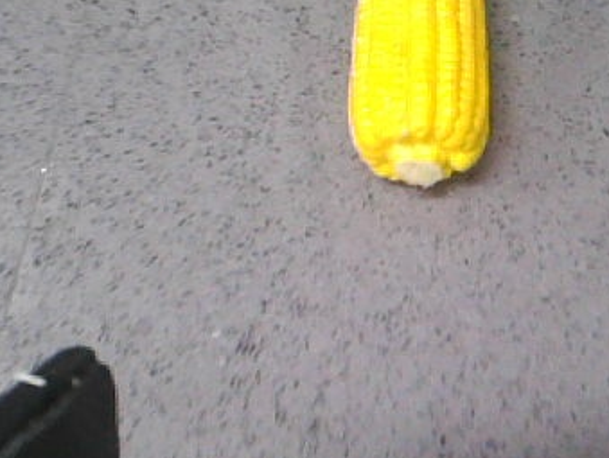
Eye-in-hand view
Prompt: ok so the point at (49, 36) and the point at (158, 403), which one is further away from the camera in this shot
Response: the point at (49, 36)

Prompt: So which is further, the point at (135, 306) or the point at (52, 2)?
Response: the point at (52, 2)

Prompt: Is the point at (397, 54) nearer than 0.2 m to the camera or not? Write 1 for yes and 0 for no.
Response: 0

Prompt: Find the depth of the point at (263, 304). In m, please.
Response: 0.313 m

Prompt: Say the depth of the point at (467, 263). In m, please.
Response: 0.314 m

